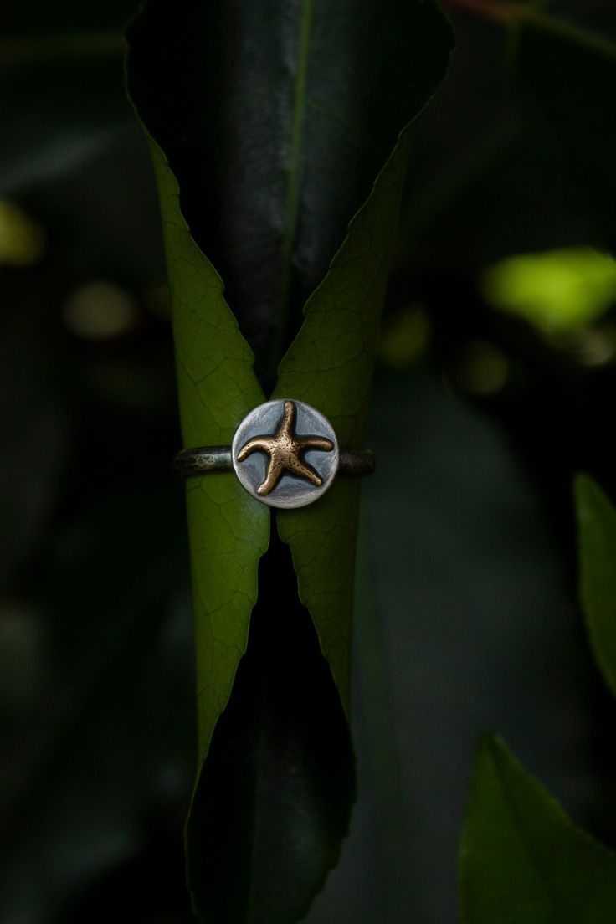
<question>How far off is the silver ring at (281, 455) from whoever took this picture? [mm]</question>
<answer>Approximately 153 mm.</answer>
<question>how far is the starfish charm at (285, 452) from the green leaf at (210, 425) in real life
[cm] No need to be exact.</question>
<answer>Approximately 1 cm.</answer>
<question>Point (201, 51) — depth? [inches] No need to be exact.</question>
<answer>7 in from the camera.</answer>
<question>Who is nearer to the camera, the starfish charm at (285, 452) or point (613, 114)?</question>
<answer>The starfish charm at (285, 452), it seems.</answer>
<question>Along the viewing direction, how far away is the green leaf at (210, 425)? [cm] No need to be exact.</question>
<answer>The green leaf at (210, 425) sits about 16 cm away.</answer>
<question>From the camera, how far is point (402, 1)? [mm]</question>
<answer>Looks like 171 mm.</answer>
